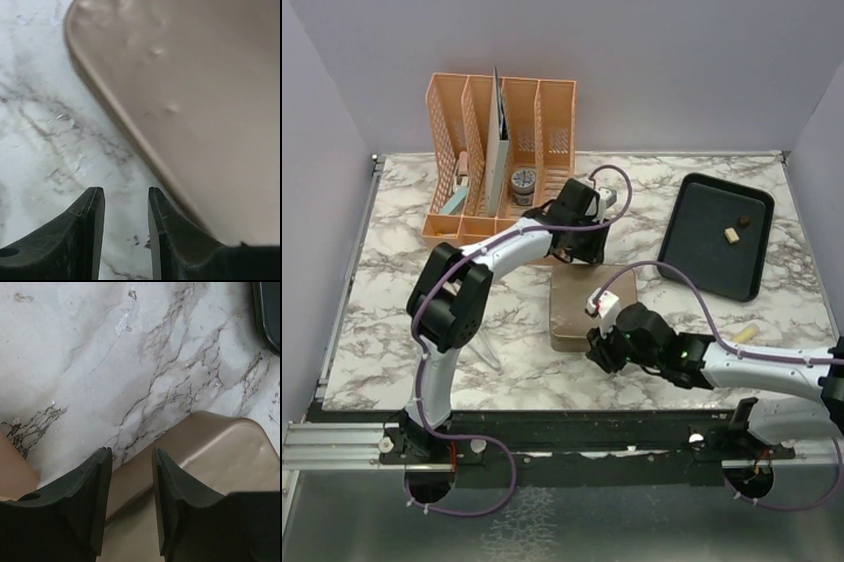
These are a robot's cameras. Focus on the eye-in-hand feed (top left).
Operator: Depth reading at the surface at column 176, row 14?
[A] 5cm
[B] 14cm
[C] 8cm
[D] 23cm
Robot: B
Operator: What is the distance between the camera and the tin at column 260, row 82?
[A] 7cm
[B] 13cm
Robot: B
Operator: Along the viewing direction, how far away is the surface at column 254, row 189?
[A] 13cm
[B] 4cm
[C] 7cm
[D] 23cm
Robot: A
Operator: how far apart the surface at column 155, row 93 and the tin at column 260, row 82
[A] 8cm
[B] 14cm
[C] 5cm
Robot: C
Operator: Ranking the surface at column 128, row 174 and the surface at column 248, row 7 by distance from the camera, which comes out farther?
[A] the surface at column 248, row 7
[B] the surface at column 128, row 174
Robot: B
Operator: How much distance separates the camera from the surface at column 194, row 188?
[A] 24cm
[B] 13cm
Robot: B
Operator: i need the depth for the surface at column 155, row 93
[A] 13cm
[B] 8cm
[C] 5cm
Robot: A
